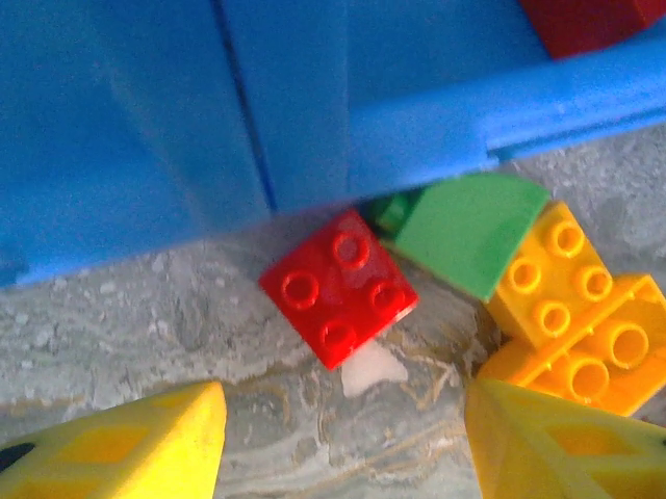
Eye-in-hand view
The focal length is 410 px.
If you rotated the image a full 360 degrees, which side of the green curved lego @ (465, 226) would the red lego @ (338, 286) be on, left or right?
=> left
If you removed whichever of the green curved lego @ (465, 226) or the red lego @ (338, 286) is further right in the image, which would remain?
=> the red lego
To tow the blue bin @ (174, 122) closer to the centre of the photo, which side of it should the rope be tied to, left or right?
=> right
